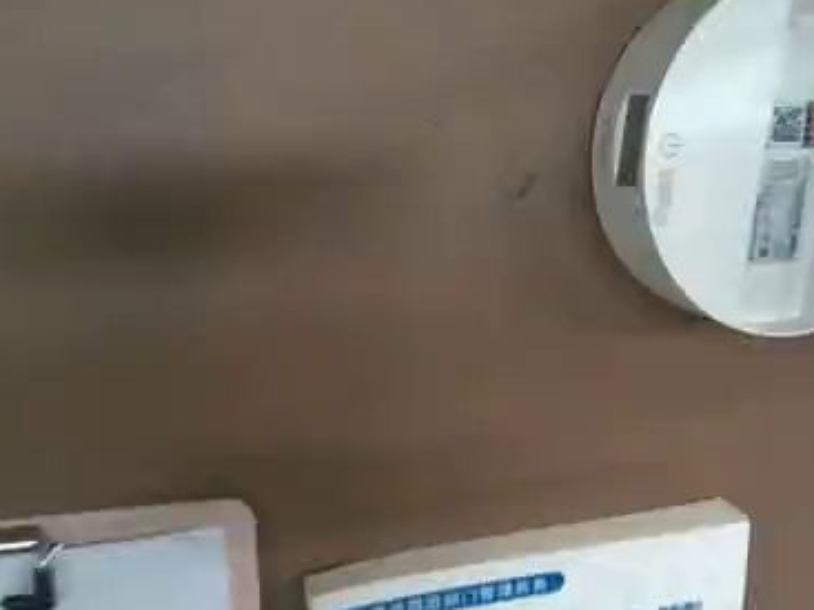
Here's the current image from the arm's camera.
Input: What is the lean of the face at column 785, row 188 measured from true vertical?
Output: 82°.
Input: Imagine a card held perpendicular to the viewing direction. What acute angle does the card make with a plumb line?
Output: 72°.
